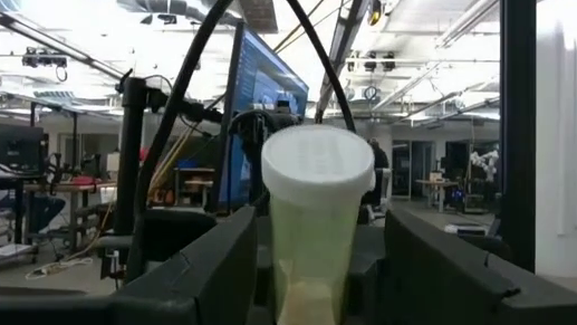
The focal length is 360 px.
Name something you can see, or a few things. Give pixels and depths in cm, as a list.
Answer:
- bottle (314, 233): 8.9 cm

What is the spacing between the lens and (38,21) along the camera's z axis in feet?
12.829

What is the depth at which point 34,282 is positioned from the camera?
3.091 meters

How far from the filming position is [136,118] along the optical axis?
870mm

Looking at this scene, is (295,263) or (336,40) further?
(336,40)

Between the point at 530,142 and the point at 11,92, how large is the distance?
5837mm

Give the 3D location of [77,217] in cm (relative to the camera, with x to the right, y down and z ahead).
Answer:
(-226.1, 58.6, 385.9)

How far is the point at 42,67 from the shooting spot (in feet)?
15.339

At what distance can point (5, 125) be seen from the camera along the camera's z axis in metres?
3.446

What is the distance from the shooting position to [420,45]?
479.6cm

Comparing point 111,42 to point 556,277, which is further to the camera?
point 111,42

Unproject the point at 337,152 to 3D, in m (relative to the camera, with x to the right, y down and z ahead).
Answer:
(0.012, -0.003, 0.090)

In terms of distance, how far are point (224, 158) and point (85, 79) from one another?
4961 millimetres

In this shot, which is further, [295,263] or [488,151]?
[488,151]

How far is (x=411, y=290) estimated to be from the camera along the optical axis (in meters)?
0.088

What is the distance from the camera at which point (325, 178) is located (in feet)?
0.269

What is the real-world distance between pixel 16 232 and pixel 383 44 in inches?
189.00

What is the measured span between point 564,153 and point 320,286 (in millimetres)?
4393
